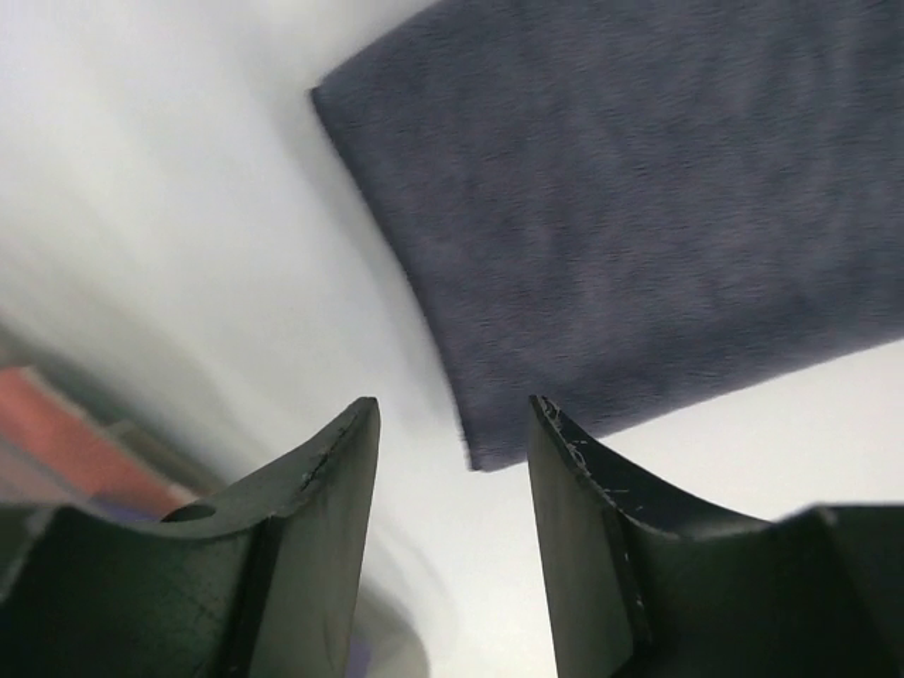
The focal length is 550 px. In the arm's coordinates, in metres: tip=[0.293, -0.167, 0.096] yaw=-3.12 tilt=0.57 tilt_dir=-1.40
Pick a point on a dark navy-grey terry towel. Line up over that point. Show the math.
Dark navy-grey terry towel: pixel (636, 201)
Spot straight below the gripper: (471, 324)
Error right in the picture: about 0.062 m
Error up in the picture: about 0.049 m
Picture right, in the arm's axes = (cos(yaw), sin(yaw)) = (cos(-3.12), sin(-3.12)) = (-1.000, -0.022)
Picture up, in the arm's axes = (-sin(yaw), cos(yaw)) = (0.022, -1.000)
Move = error right * picture right + error up * picture up = 0.062 * (-1.000, -0.022) + 0.049 * (0.022, -1.000) = (-0.061, -0.050) m
Goal = tip + move = (0.293, -0.167) + (-0.061, -0.050) = (0.232, -0.217) m
Distance to move = sqrt((-0.061)^2 + (-0.050)^2) = 0.079 m
Lined up before the move (within 0.02 m)? 0.079 >= 0.02, so no
